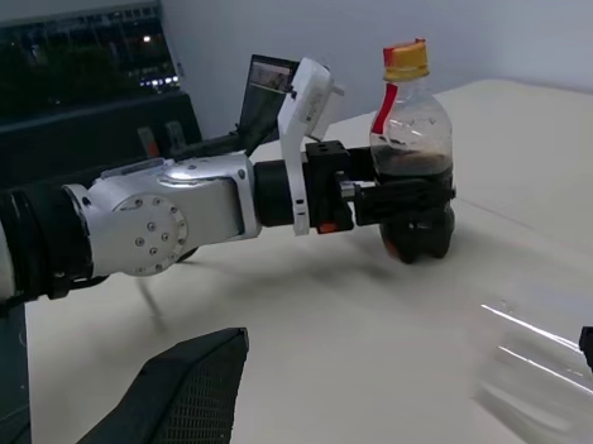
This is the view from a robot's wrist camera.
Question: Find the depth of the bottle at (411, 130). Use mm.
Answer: ~359 mm.

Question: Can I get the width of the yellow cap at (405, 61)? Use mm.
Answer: ~29 mm.

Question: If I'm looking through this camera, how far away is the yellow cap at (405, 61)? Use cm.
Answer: ~34.0 cm.

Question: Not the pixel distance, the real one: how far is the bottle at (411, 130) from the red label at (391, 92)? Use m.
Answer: ~0.030 m.

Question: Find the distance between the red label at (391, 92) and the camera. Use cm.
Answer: ~35.7 cm.

